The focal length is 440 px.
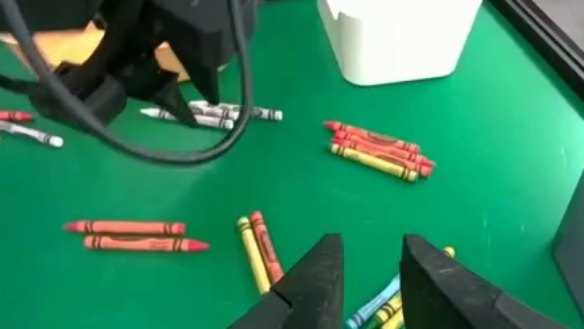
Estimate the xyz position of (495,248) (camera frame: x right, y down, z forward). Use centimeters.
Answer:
(15.3, 6.3, 31.2)

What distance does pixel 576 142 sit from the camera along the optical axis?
0.38 m

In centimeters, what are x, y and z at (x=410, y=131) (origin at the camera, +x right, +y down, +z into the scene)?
(11.2, -3.1, 40.3)

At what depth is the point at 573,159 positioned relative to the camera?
0.36m

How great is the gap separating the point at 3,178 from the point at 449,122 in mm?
397

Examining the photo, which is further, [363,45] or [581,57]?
[581,57]

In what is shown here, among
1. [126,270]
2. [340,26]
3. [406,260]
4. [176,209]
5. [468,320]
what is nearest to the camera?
[468,320]

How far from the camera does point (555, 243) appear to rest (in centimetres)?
30.0

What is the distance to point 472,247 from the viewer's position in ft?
1.03

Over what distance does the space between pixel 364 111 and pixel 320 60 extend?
0.10 m

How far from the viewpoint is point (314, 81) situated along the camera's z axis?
46.2 centimetres

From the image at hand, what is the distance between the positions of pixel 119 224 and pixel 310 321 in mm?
312

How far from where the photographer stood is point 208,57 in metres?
0.27

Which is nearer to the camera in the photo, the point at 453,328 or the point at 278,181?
the point at 453,328

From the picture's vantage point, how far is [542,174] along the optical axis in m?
0.36

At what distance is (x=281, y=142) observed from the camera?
0.40 metres

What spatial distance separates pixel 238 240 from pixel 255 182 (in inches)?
2.27

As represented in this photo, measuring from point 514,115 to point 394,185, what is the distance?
0.506 ft

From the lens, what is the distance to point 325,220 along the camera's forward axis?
342 millimetres

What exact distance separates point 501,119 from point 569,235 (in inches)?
6.29

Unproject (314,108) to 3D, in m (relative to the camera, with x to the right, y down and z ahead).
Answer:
(0.024, -0.054, 0.432)

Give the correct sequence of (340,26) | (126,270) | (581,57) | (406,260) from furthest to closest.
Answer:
1. (581,57)
2. (340,26)
3. (126,270)
4. (406,260)

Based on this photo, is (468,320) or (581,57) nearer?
(468,320)
